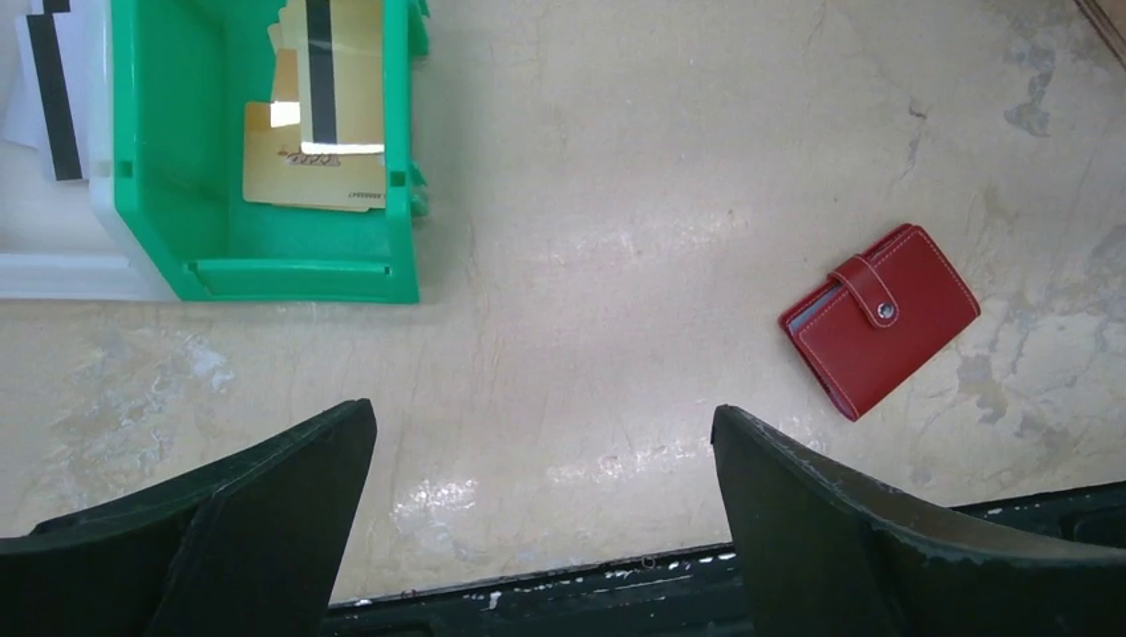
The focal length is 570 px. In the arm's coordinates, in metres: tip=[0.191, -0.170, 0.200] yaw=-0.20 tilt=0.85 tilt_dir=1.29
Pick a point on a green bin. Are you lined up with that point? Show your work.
Green bin: at (299, 279)
Going straight down, the gripper lands at: (526, 364)
Gap right in the image ≈ -0.115 m
Gap up in the image ≈ 0.046 m
Image right, in the arm's axes = (cos(yaw), sin(yaw)) = (cos(-0.20), sin(-0.20)) = (0.980, -0.199)
Image up, in the arm's axes = (-sin(yaw), cos(yaw)) = (0.199, 0.980)
Move = gap right · image right + gap up · image up = -0.115 · (0.980, -0.199) + 0.046 · (0.199, 0.980) = (-0.104, 0.068) m
New position = tip + move = (0.191, -0.170) + (-0.104, 0.068) = (0.087, -0.102) m
Length of the move = √((-0.104)² + 0.068²) = 0.124 m
Lined up (within 0.02 m)? 0.124 ≥ 0.02, so no
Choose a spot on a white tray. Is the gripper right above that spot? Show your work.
White tray: at (40, 272)
Going straight down, the gripper lands at: (526, 364)
Gap right in the image ≈ -0.238 m
Gap up in the image ≈ 0.049 m
Image right, in the arm's axes = (cos(yaw), sin(yaw)) = (cos(-0.20), sin(-0.20)) = (0.980, -0.199)
Image up, in the arm's axes = (-sin(yaw), cos(yaw)) = (0.199, 0.980)
Move = gap right · image right + gap up · image up = -0.238 · (0.980, -0.199) + 0.049 · (0.199, 0.980) = (-0.223, 0.095) m
New position = tip + move = (0.191, -0.170) + (-0.223, 0.095) = (-0.032, -0.075) m
Length of the move = √((-0.223)² + 0.095²) = 0.242 m
Lined up (within 0.02 m)? 0.242 ≥ 0.02, so no
